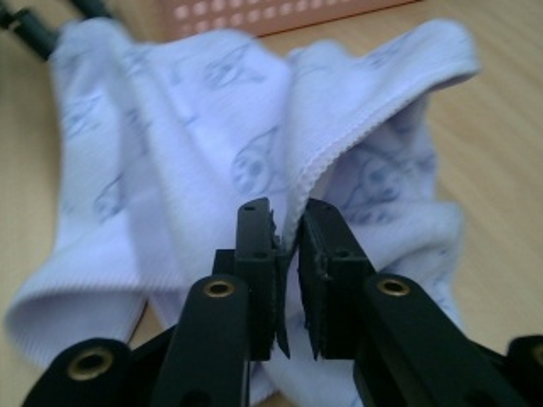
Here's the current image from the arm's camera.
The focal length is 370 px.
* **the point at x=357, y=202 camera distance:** 15.4 centimetres.
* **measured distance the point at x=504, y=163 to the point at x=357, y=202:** 16.4 centimetres.
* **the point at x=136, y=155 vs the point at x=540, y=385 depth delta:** 12.4 centimetres.
